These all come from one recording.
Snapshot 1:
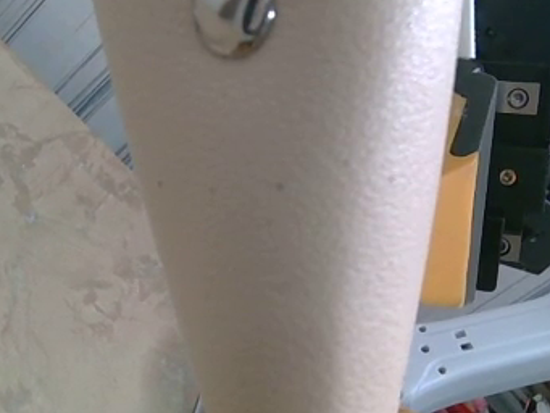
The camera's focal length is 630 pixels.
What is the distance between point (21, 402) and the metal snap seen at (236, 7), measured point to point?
~397 millimeters.
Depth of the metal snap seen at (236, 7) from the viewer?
~43 millimeters.
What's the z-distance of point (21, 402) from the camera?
~386 millimeters.
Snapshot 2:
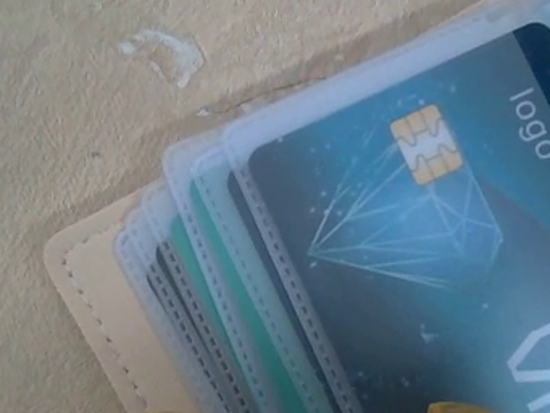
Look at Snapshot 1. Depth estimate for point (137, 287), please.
~550 millimeters.
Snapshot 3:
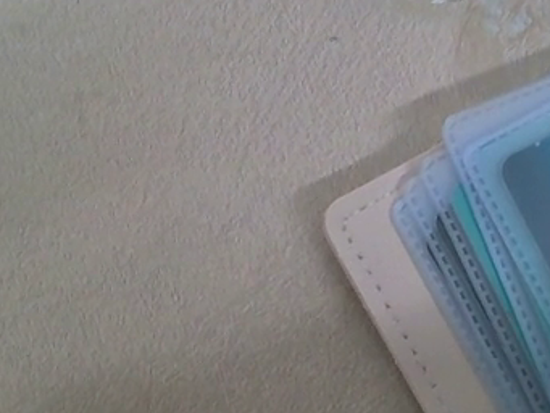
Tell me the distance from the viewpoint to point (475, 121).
~100 millimeters.
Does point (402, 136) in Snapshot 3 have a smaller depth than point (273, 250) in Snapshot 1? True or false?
False.
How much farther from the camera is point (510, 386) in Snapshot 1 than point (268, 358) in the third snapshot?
335 millimeters.
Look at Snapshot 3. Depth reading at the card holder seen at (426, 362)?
~108 millimeters.
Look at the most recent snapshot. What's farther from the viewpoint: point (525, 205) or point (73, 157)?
Point (73, 157).
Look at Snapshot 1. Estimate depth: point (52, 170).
~558 millimeters.
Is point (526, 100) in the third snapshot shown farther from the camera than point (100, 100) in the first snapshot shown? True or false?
False.
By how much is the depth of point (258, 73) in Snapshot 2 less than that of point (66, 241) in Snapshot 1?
400 millimeters.
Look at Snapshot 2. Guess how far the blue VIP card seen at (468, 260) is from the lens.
~98 millimeters.
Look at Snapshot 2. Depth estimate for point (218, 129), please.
~114 millimeters.
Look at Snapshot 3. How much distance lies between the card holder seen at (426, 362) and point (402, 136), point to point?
~40 millimeters.
